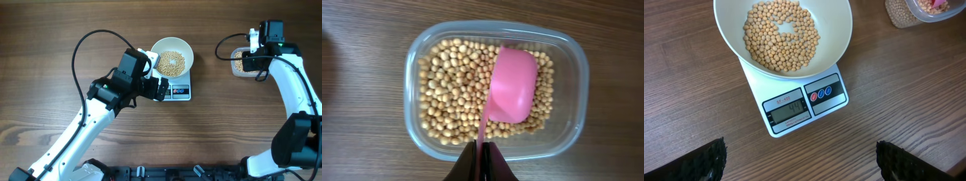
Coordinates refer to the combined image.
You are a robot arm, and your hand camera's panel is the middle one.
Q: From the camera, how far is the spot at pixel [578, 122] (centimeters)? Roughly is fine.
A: 15cm
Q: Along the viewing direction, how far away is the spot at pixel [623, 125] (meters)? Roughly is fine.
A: 0.25m
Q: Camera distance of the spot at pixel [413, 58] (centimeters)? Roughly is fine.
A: 12cm
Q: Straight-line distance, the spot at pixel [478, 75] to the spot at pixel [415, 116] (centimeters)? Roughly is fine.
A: 7cm
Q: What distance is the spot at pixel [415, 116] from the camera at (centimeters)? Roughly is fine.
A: 13cm
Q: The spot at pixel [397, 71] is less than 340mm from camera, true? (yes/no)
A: Yes
